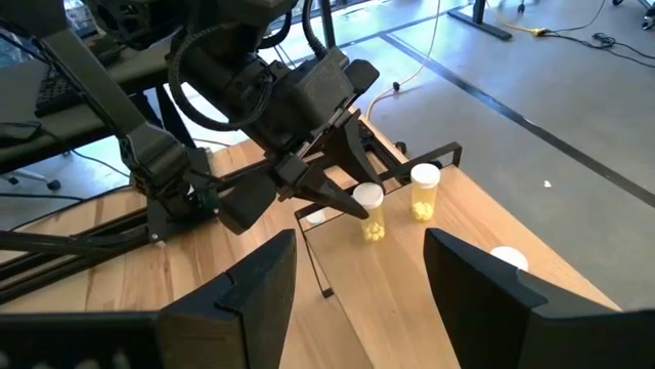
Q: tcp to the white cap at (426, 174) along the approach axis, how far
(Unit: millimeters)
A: Approximately 196 mm.
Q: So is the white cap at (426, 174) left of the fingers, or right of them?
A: Easy: right.
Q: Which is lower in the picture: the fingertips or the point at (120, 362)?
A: The point at (120, 362) is lower in the picture.
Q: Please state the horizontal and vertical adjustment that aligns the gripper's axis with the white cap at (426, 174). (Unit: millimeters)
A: The alignment correction needed for the white cap at (426, 174) in the gripper's own frame is 75 mm to the right and 44 mm down.
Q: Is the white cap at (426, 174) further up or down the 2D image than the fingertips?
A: The white cap at (426, 174) is further up in the 2D image.
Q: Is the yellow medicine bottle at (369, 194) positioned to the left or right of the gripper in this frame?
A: Right, I think.
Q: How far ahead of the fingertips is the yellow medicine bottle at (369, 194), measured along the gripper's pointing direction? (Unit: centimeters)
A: About 18.6 cm.
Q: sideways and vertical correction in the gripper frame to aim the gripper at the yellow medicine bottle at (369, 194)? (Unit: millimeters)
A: It's 22 mm to the right and 59 mm down in the gripper's frame.
